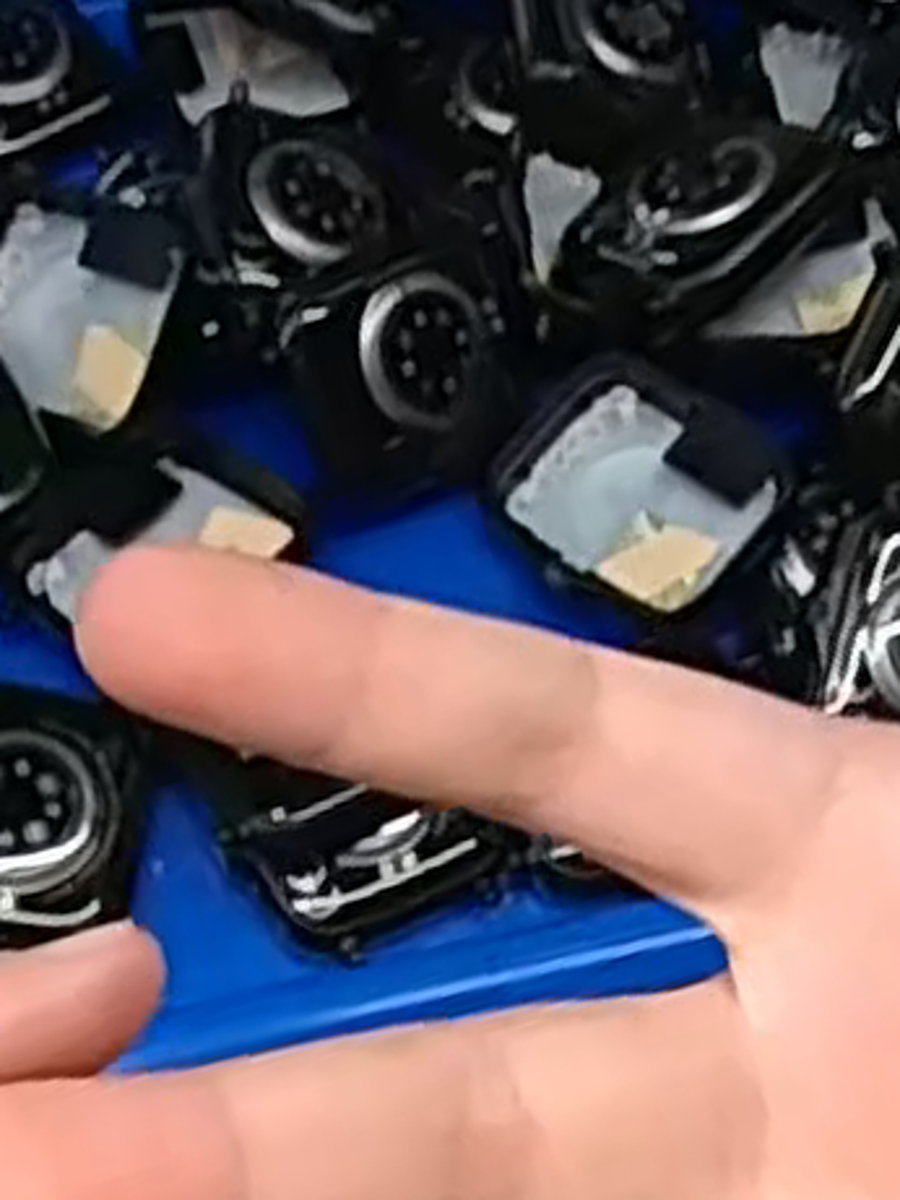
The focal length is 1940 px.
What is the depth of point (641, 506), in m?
0.304
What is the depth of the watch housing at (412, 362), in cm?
30.6
